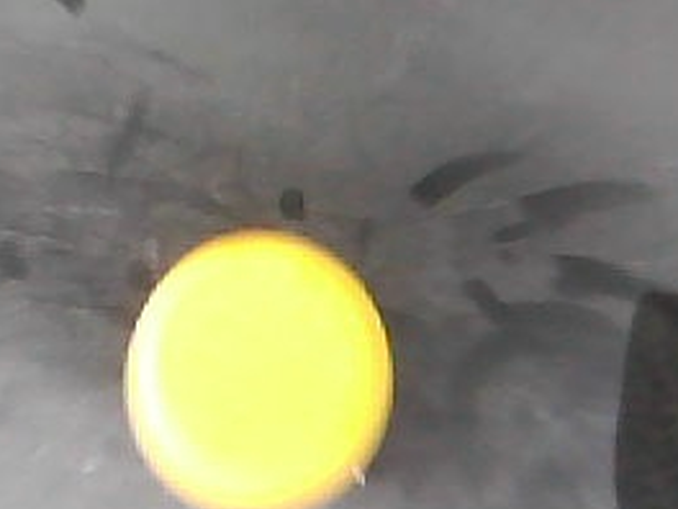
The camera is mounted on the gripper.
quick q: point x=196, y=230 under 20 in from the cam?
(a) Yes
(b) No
(a) Yes
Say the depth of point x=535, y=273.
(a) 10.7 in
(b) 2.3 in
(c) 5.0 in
(a) 10.7 in
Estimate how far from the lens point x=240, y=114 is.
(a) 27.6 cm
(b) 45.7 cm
(a) 27.6 cm
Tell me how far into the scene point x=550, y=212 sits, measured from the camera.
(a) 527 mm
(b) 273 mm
(b) 273 mm
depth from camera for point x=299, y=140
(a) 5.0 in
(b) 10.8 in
(b) 10.8 in
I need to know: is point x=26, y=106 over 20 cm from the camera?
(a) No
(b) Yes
(b) Yes
